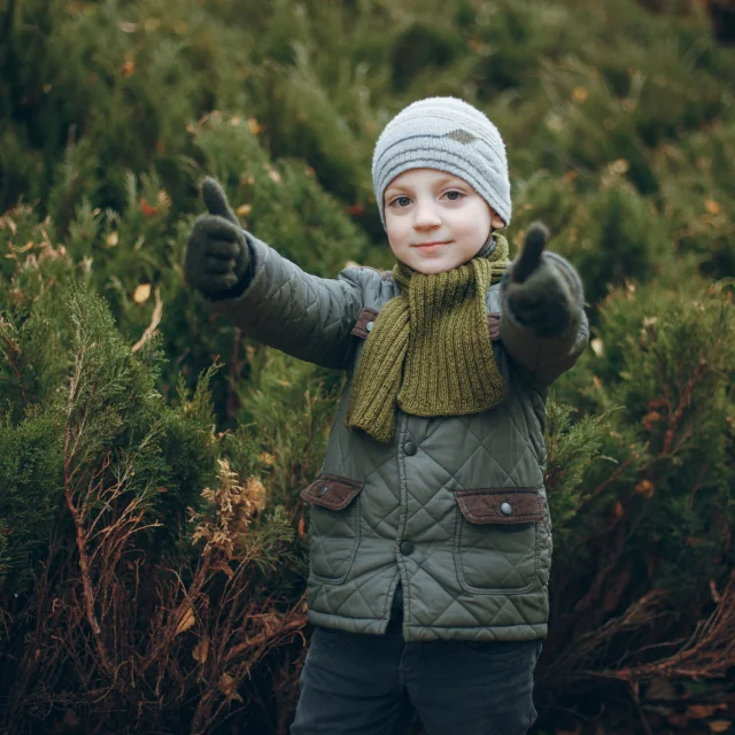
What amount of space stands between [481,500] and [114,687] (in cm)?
119

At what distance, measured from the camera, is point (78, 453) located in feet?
7.79

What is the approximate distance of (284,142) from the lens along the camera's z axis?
4516 millimetres

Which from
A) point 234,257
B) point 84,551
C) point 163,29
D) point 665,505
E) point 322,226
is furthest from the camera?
point 163,29

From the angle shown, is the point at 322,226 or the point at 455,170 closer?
the point at 455,170

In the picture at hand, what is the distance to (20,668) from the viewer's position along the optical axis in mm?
2449

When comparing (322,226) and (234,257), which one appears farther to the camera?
(322,226)

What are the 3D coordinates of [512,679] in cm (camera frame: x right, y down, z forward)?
(35, 75, 211)

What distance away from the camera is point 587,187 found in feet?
17.8

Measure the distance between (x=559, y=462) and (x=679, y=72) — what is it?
16.4 feet

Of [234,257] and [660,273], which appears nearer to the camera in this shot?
[234,257]

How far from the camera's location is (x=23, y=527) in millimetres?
2314

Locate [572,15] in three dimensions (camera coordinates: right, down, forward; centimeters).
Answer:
(187, -321, 797)

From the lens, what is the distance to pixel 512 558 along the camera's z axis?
206cm

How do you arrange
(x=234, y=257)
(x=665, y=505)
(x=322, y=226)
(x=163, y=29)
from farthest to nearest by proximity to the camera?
(x=163, y=29)
(x=322, y=226)
(x=665, y=505)
(x=234, y=257)

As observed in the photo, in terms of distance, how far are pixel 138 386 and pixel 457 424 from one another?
0.97 meters

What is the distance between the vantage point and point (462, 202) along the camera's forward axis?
2162 mm

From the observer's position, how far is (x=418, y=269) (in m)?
2.18

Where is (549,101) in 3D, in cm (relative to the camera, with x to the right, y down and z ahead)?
(130, -190, 623)

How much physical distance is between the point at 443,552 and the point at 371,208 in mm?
2553

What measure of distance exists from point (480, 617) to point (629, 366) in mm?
1507

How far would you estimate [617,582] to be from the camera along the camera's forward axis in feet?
10.3

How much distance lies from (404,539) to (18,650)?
4.17 ft
